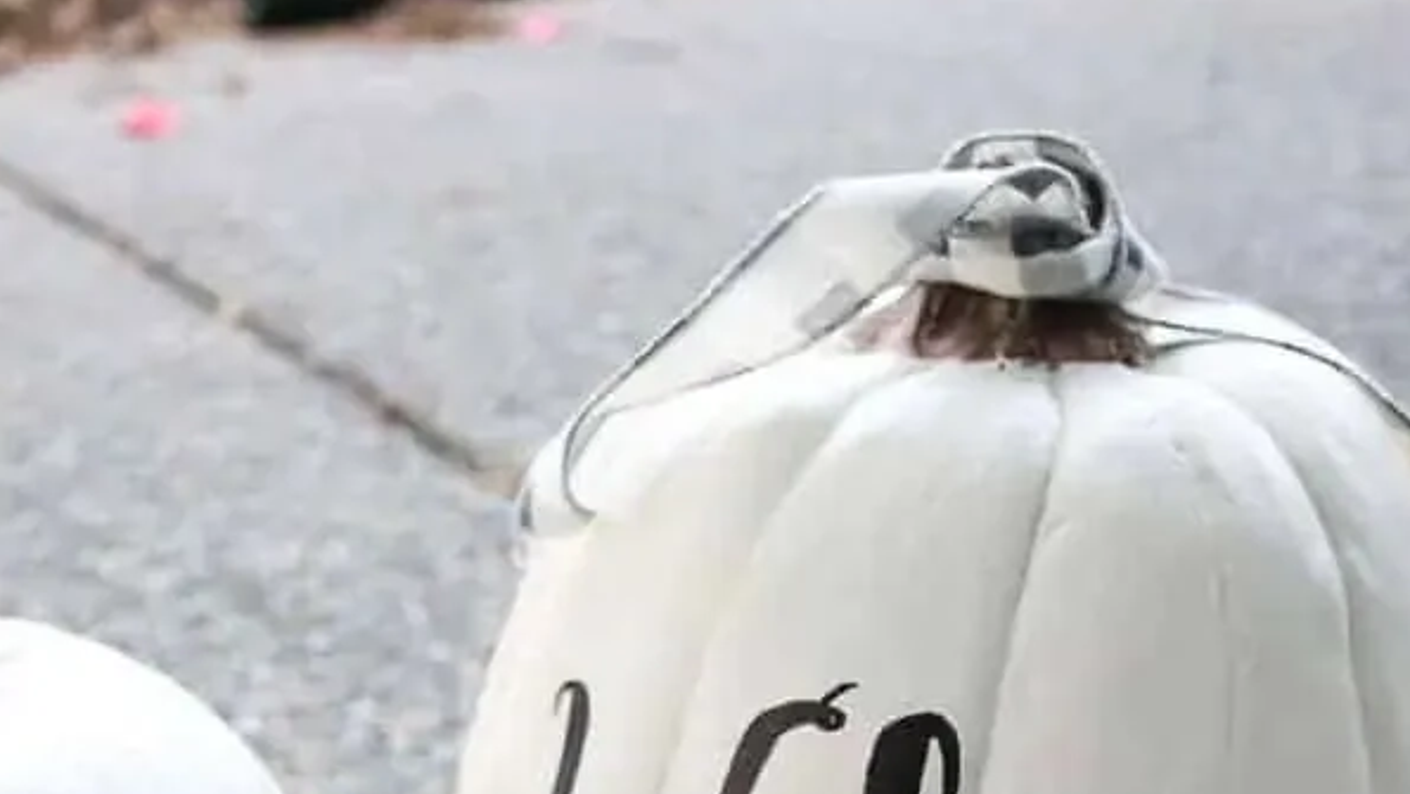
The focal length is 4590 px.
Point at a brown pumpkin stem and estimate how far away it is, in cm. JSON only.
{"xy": [1020, 330], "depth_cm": 97.9}
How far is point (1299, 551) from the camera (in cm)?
94.8
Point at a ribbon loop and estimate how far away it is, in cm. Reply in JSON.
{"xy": [1020, 259], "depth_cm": 96.4}
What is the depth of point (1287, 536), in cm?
94.7
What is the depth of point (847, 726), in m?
0.95
